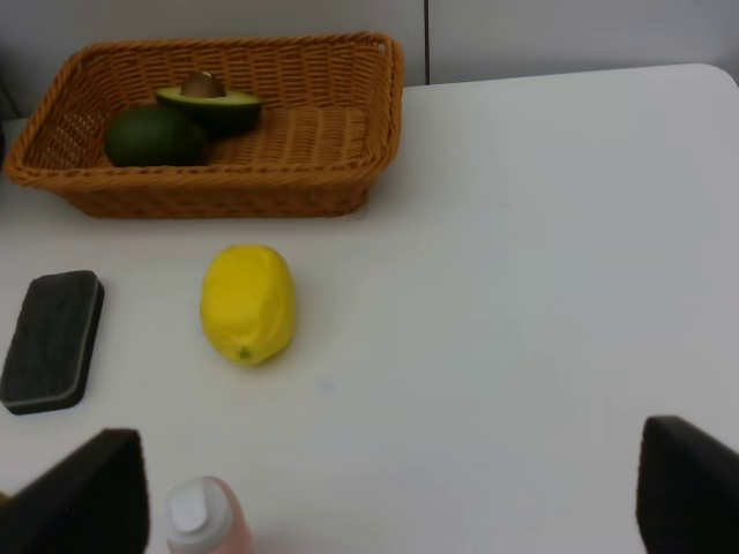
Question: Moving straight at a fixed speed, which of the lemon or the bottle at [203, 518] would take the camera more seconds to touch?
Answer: The lemon.

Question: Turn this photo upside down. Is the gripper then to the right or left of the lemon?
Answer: Left.

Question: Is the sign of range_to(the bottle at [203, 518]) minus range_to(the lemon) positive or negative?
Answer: Negative.

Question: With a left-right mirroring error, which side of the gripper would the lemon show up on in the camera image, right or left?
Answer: Right.

